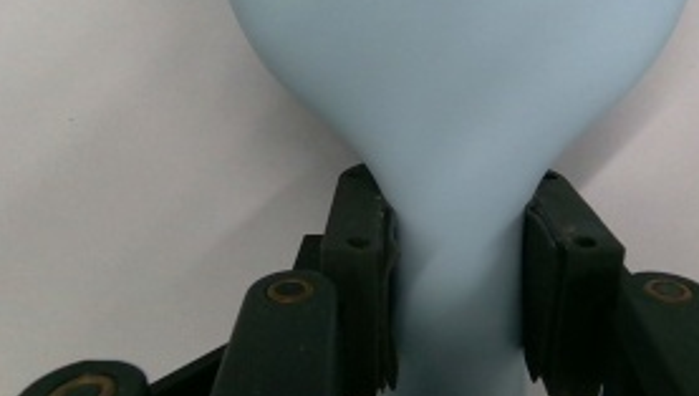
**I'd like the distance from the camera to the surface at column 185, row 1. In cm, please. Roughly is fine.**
12

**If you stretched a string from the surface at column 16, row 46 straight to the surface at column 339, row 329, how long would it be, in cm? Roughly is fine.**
9

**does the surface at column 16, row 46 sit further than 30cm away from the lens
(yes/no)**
no

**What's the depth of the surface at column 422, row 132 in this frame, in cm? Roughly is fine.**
7

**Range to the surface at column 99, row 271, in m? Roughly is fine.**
0.12

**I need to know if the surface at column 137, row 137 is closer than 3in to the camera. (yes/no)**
no

